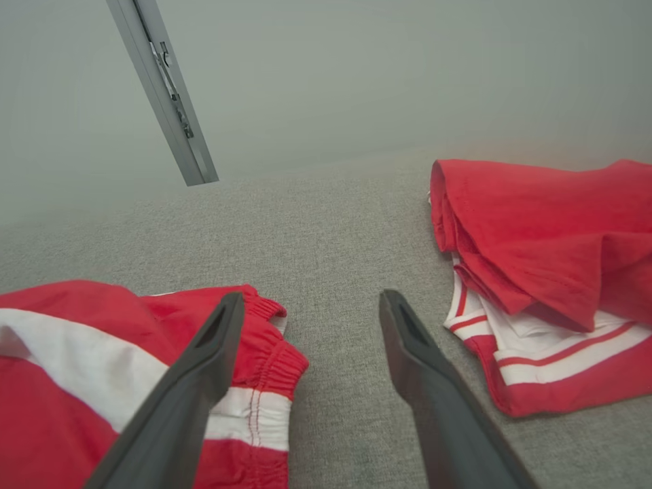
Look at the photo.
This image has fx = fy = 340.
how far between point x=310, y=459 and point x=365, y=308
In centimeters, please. 9.3
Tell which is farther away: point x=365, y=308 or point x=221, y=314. point x=365, y=308
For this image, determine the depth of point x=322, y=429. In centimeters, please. 16.0
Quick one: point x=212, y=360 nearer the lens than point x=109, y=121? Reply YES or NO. YES.
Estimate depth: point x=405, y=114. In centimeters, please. 67.8
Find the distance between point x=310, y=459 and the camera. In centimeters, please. 15.1
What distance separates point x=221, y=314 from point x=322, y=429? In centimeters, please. 10.4
